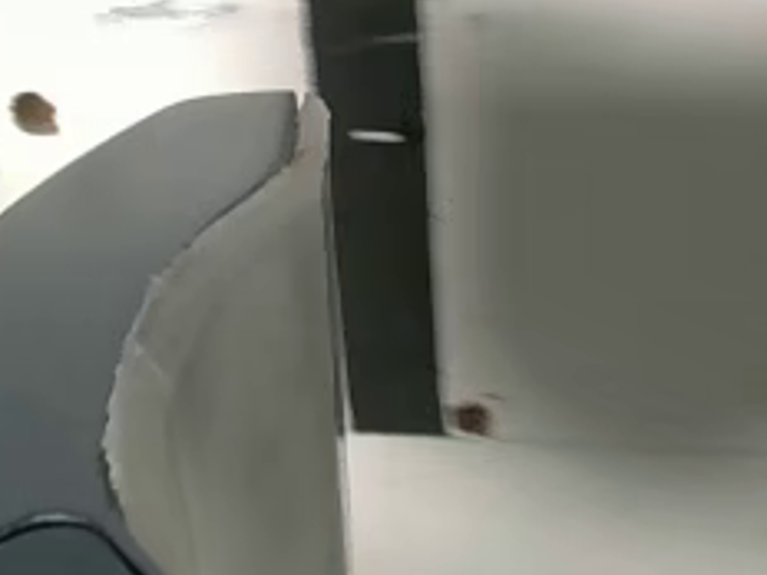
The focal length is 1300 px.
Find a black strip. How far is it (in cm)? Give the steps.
Location: (362, 28)
Opposite edges: (309, 40), (418, 33)
Size in pixels = √((418 − 309)² + (40 − 33)²) = 109 px
Real size ≈ 1.8 cm
Depth = focal length × real size ÷ size in pixels = 1300 × 1.8 ÷ 109 = 21.5 cm
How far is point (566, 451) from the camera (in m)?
0.258
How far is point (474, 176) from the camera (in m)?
0.229
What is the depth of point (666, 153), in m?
0.220
